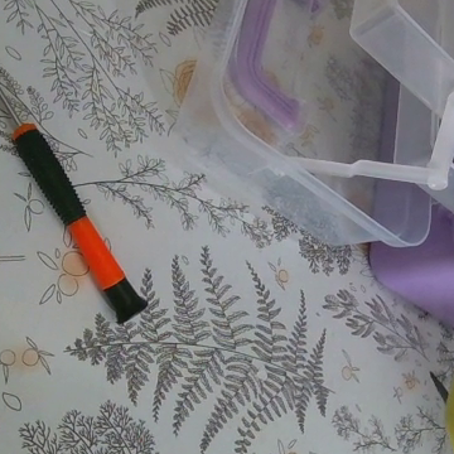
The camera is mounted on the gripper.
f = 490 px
Question: If this image had been mistakenly mirrored left-to-right, on which side of the purple handle at (252, 46) would the slim black-and-orange screwdriver at (68, 221) appear, right or left?
Answer: right

Question: To separate the purple handle at (252, 46) from the slim black-and-orange screwdriver at (68, 221) by inserting the gripper between them, on which side of the slim black-and-orange screwdriver at (68, 221) does it enter in the image, right or left?
Answer: right

